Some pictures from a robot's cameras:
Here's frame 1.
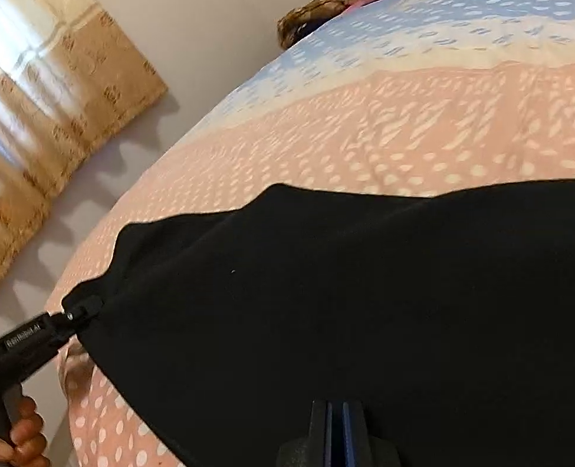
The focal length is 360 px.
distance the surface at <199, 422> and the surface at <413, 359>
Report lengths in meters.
0.106m
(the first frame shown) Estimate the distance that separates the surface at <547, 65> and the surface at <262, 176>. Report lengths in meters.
0.282m
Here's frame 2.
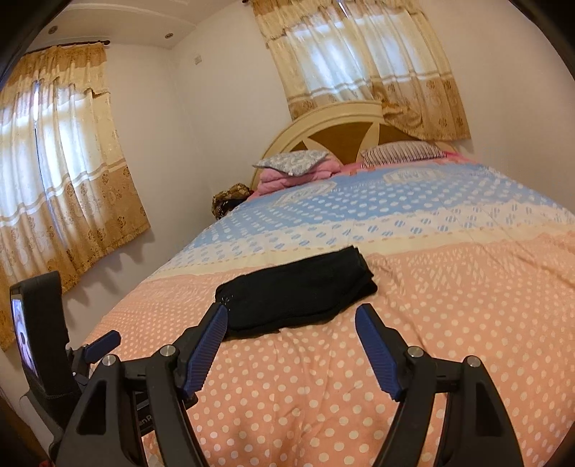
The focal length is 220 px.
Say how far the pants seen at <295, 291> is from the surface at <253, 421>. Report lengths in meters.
0.225m
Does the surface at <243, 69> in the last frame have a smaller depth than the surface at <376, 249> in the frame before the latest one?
no
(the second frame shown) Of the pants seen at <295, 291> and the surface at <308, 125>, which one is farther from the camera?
the surface at <308, 125>
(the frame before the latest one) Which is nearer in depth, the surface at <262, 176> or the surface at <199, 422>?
the surface at <199, 422>
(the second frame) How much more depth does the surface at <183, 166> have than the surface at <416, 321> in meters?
1.600m
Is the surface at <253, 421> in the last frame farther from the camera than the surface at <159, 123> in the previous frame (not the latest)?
no
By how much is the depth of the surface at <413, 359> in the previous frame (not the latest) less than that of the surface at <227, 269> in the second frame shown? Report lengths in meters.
0.477m
